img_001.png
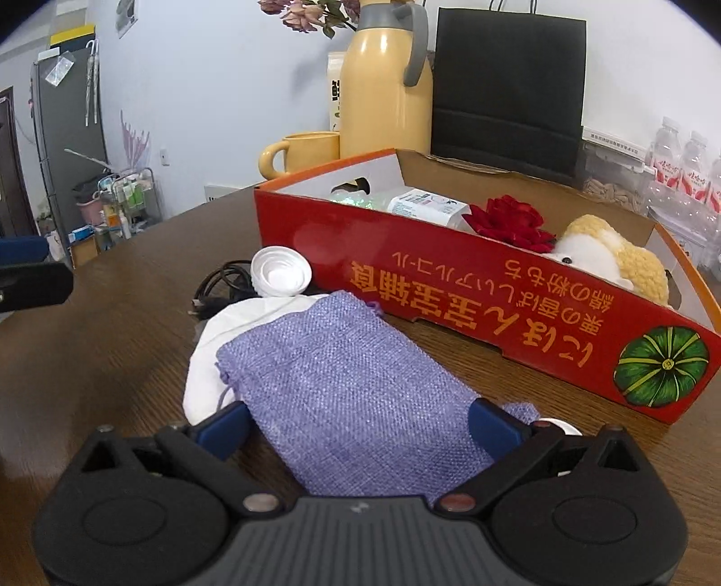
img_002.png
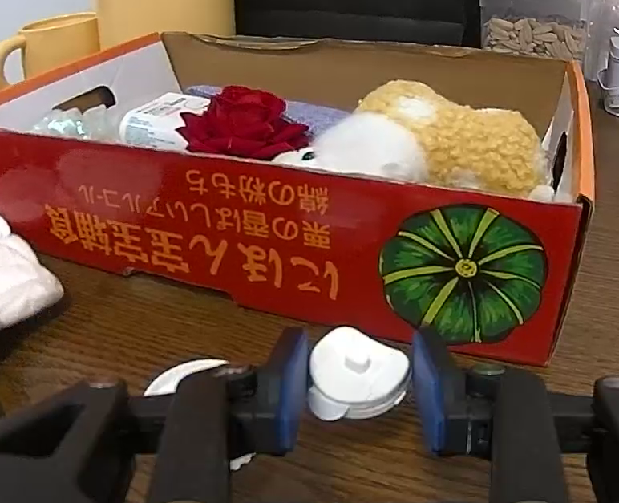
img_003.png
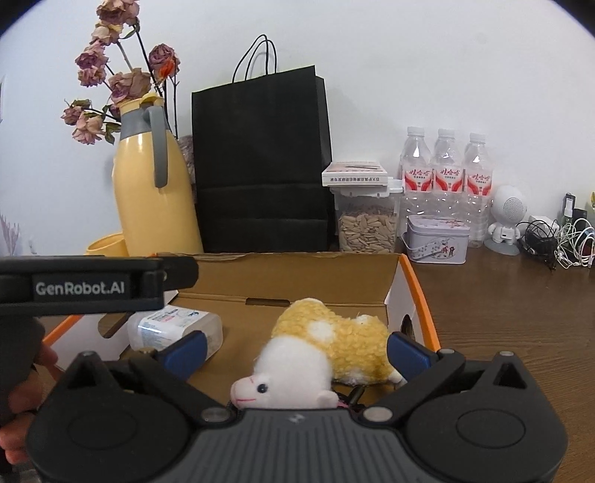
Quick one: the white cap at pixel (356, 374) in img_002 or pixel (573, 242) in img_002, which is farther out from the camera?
Pixel (573, 242) in img_002.

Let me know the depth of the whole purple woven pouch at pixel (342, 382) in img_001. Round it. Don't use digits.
Six inches.

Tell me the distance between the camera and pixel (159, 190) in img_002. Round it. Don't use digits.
Nine inches.

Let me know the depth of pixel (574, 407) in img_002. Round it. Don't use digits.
Three inches.

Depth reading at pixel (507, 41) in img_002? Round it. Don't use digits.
Twenty inches.

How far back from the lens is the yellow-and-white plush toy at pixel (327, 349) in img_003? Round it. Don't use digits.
Seven inches.

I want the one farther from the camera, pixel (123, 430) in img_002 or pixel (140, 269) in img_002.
Pixel (140, 269) in img_002.

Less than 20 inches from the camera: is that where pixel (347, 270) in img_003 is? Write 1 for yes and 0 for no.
1

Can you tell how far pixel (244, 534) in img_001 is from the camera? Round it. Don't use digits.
Two inches.

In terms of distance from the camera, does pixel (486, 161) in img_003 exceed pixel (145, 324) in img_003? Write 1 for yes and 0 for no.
1

